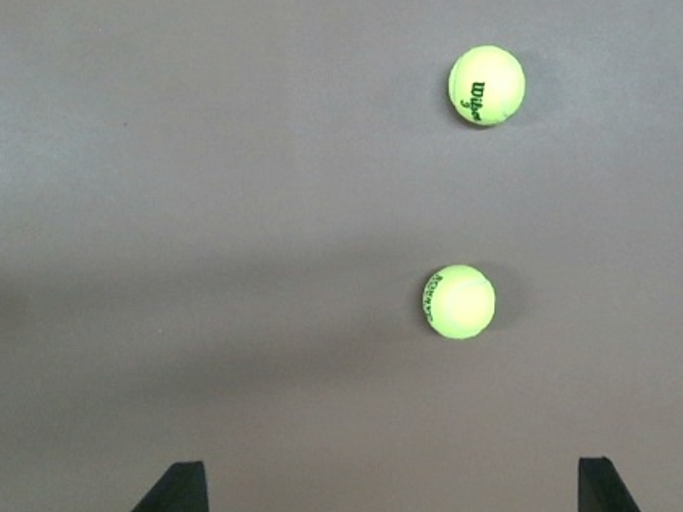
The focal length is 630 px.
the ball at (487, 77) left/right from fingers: 0.06 meters right
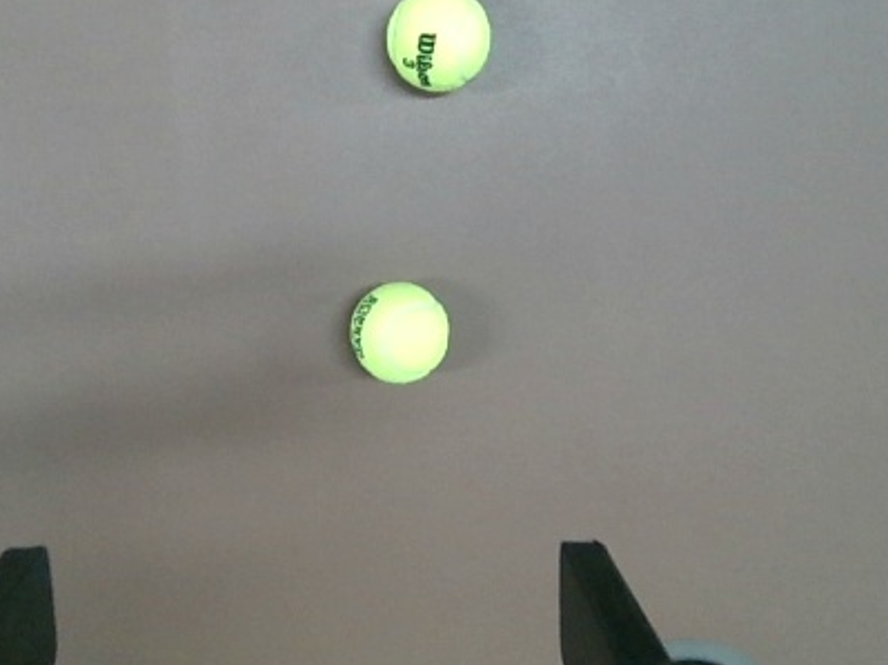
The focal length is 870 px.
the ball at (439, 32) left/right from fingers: 0.06 meters right
